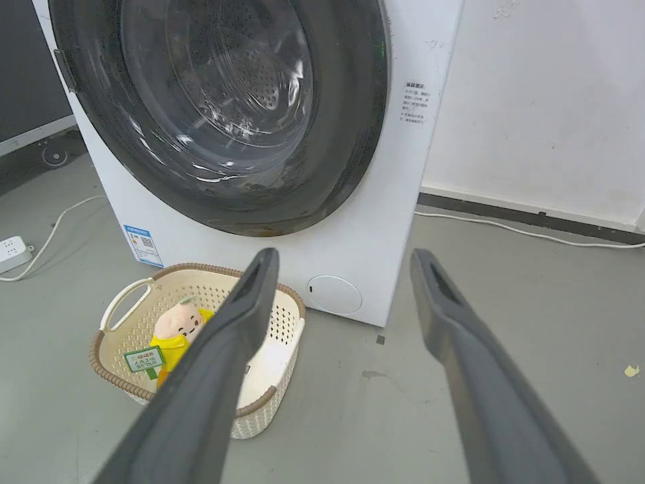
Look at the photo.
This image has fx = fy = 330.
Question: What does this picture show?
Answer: It shows a white front-loading washing machine with a basket holding a plush toy on the floor in front of it, seen between two gripper fingers.

Question: What's the distance from my viewpoint to the surface at (490, 28)? Answer in cm. Tell me briefly.
Answer: About 73.5 centimeters from the camera.

Question: Of the surface at (162, 191) and the surface at (611, 121), is the latter farther from the camera? (yes/no)
Answer: Yes.

Question: In this image, is the door at (337, 135) over 30 centimeters away from the camera? (yes/no)
Answer: Yes.

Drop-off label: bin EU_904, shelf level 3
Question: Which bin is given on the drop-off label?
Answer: Bin EU_904

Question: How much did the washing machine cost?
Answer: The photo can't tell me what it cost.

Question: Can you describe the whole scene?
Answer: A white washing machine with a large dark round door stands on a grey floor near a white wall. In front of it is a cream basket with a brown rim, holding a plush toy dressed in yellow with a small green sign. A white power strip lies on the floor at the left, and two grey gripper fingers reach in from the bottom.

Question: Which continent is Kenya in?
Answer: Africa

